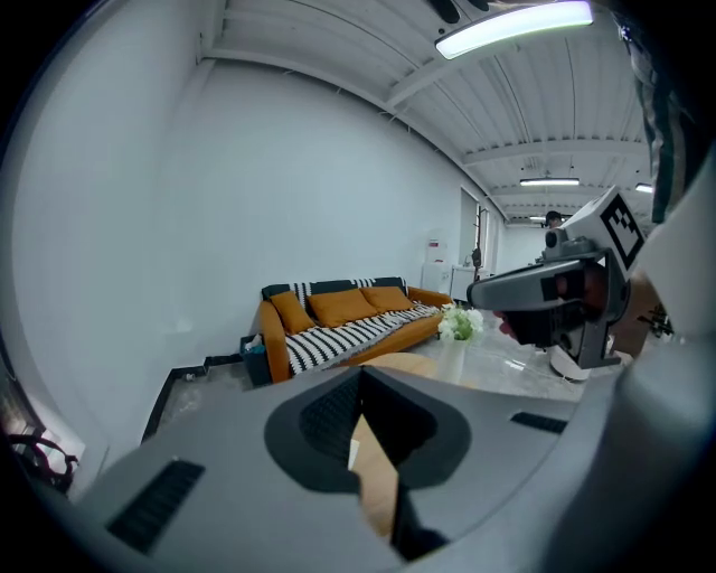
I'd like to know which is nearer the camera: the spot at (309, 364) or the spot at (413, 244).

the spot at (309, 364)

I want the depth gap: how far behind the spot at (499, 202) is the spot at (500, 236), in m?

about 0.56m

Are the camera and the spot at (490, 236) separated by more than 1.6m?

yes

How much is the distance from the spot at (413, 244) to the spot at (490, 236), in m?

about 3.56m

